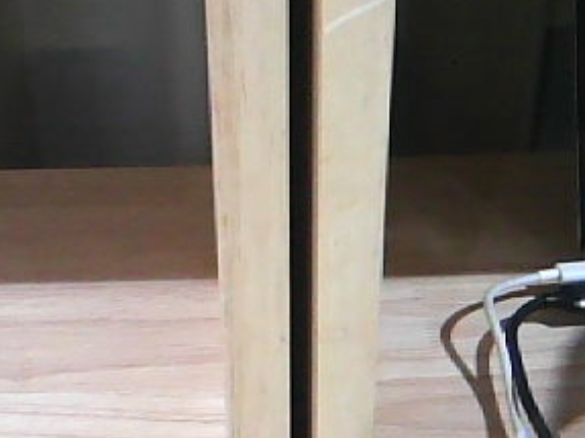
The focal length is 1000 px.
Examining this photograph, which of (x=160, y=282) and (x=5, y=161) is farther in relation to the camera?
(x=5, y=161)

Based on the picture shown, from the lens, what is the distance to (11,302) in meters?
0.434

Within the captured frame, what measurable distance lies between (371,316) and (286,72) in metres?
0.072

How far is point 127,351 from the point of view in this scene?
0.400 metres

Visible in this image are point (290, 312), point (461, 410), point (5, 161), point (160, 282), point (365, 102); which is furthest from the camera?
point (5, 161)

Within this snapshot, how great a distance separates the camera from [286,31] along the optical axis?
0.227 metres

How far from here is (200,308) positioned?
0.429 metres

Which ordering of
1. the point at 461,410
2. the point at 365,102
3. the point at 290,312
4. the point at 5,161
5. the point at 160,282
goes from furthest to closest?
the point at 5,161
the point at 160,282
the point at 461,410
the point at 290,312
the point at 365,102

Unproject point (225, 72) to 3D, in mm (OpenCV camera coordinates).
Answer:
(-15, -33, 227)

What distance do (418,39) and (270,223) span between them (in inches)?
15.31

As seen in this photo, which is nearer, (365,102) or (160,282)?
(365,102)

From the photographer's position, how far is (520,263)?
1.518ft

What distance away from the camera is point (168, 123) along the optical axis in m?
0.667

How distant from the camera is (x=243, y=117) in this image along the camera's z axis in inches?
9.16

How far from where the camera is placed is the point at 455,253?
1.552 feet

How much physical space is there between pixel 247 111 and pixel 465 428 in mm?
178

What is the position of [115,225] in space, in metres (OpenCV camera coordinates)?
(-0.088, 0.003, 0.499)

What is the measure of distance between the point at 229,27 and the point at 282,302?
74mm

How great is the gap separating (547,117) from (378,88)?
0.436 m

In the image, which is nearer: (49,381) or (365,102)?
(365,102)

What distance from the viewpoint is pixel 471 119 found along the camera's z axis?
644 millimetres

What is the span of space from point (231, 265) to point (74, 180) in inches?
12.49

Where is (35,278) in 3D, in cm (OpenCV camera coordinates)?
(-11.6, 2.7, 45.2)
